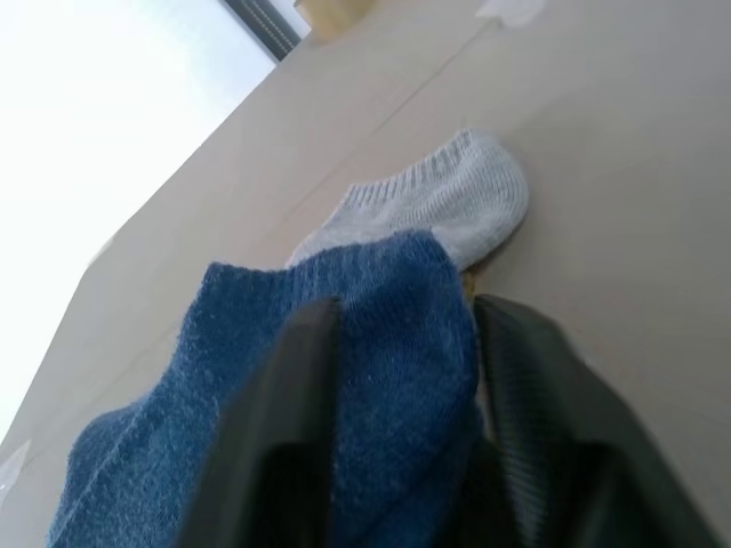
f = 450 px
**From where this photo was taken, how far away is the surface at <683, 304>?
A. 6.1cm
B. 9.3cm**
B.

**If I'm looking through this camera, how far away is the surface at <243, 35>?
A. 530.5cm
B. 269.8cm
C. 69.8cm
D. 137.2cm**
C.

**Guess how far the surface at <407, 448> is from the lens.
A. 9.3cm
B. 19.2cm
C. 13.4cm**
A.

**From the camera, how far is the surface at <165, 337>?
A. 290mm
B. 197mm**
A.

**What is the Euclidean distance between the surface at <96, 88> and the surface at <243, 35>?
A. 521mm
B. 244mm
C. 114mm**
B.

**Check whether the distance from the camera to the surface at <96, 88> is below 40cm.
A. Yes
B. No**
B.

